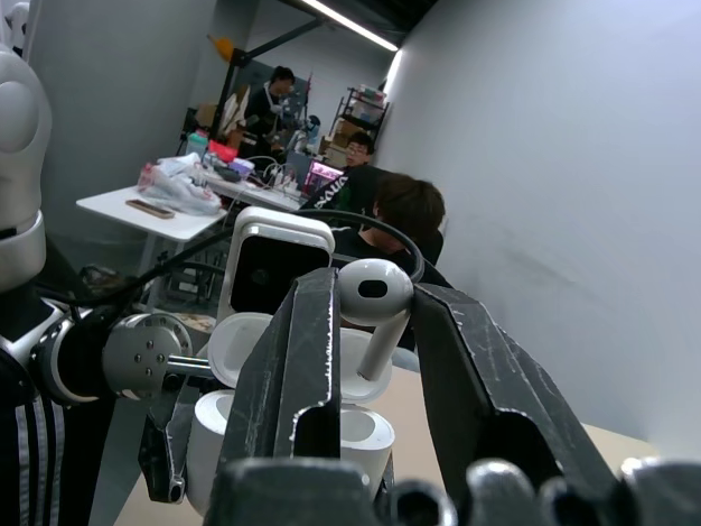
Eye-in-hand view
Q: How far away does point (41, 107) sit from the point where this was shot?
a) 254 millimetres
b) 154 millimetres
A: a)
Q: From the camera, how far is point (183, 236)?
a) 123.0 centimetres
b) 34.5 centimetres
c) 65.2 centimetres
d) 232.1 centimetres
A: a)
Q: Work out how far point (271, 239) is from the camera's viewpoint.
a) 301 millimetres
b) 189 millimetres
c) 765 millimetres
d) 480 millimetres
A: b)
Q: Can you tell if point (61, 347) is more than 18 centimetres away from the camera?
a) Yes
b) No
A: a)
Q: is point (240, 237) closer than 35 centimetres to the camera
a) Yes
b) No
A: a)
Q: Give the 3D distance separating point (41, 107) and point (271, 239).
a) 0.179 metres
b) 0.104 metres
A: a)
